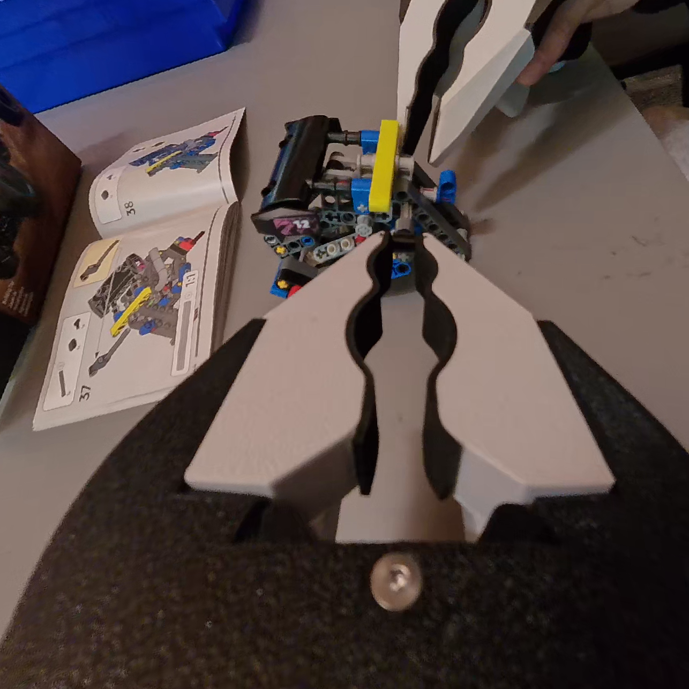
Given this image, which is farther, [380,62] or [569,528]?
[380,62]

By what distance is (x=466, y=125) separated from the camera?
17.1 cm

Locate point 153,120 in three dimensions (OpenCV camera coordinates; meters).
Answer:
(-0.177, -0.216, 0.409)

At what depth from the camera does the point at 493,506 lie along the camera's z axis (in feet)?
0.230

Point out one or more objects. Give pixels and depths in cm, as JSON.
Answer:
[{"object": "open instruction booklet", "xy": [154, 259], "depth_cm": 27.5}, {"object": "grey table", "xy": [582, 270], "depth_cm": 18.1}, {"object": "yellow beam", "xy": [383, 162], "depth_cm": 16.0}, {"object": "small toy-brick vehicle model", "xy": [348, 193], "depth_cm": 16.8}]

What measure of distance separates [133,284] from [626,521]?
0.898ft

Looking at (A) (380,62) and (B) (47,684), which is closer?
(B) (47,684)

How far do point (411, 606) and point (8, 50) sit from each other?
61.4 cm

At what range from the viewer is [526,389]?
0.256ft

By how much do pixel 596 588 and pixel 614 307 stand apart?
0.499 feet

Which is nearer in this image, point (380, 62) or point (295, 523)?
point (295, 523)

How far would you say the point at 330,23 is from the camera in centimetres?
39.3

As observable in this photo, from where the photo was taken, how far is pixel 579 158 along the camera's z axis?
209 mm

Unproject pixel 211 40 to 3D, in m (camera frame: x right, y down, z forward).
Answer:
(-0.135, -0.318, 0.428)

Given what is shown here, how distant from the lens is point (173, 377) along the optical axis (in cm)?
23.6

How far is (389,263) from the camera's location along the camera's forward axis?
128 millimetres

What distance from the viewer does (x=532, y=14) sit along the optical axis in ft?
0.483

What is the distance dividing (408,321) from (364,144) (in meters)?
0.083
